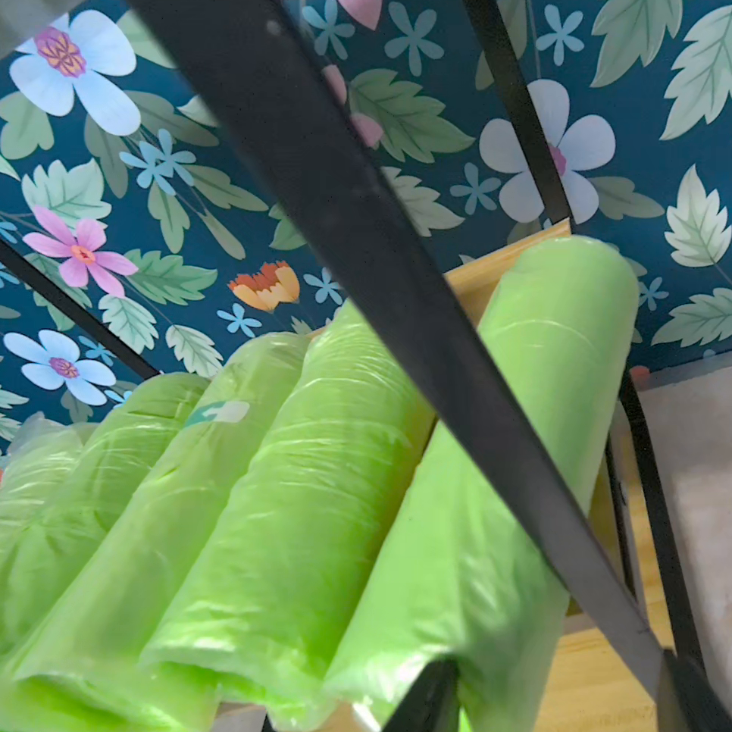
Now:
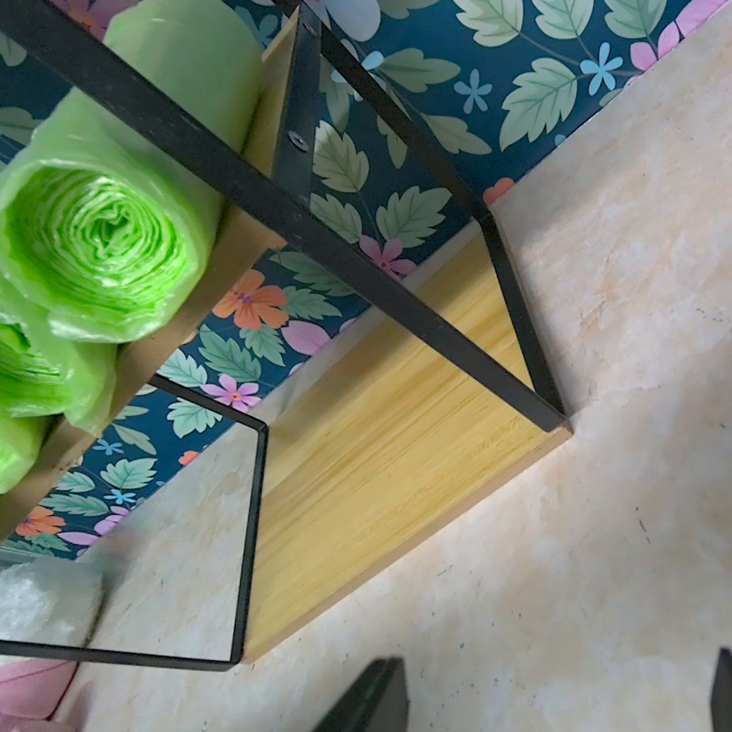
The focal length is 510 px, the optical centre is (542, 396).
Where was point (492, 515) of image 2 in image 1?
out of view
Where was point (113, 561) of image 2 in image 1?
hidden
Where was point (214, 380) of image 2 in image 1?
hidden
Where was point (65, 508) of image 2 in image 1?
hidden
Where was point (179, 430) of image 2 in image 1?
hidden
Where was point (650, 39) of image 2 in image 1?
out of view
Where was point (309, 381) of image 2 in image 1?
hidden
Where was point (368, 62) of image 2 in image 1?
hidden
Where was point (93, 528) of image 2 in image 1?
hidden
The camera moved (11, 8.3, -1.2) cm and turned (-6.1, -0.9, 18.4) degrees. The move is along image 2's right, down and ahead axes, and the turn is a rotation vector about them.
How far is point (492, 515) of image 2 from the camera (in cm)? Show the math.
Same point in image 1: out of view, so can't triangulate
Depth ≈ 28.5 cm
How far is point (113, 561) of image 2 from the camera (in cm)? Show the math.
Same point in image 1: hidden, so can't triangulate
Depth ≈ 61.2 cm
